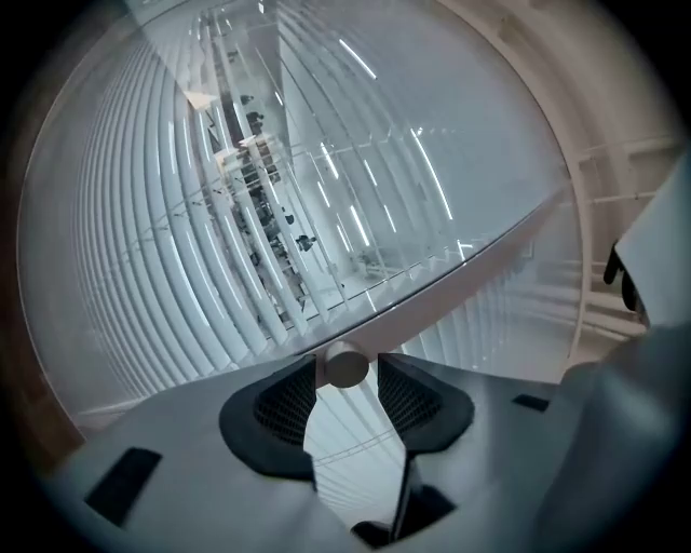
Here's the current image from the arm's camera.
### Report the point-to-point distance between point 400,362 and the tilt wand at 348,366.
approx. 3.4 cm

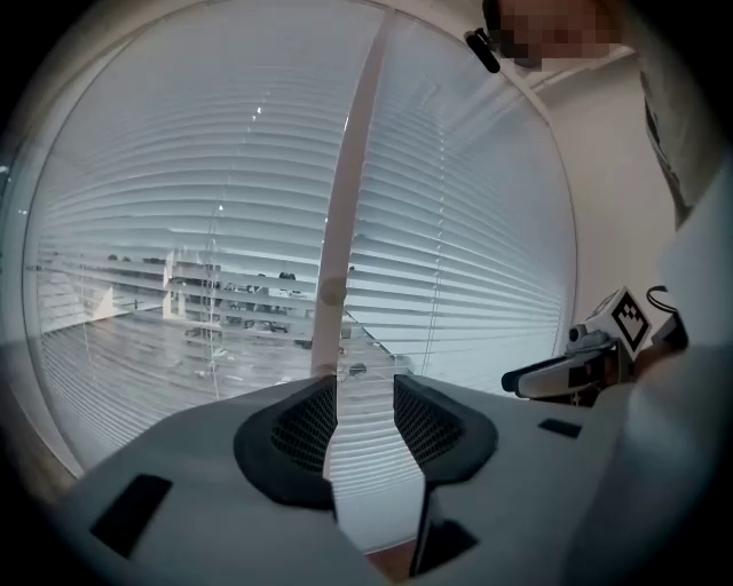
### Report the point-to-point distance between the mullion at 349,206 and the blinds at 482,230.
approx. 27.7 cm

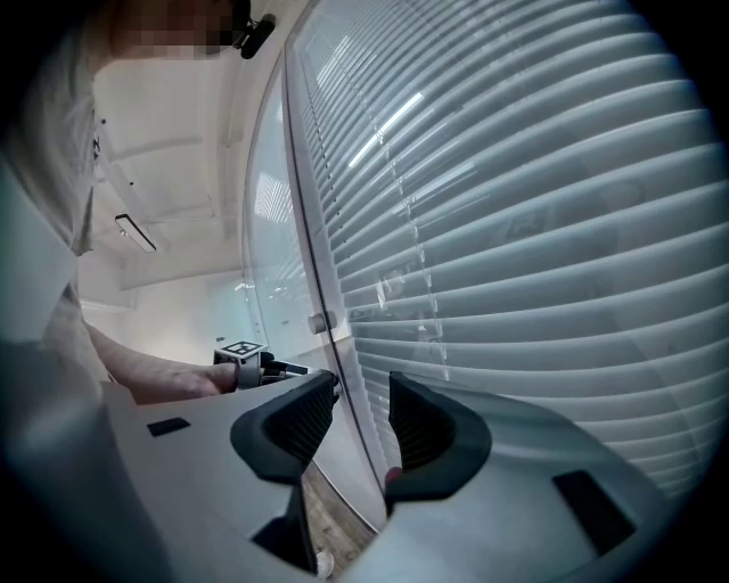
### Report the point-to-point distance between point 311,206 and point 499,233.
approx. 26.6 cm

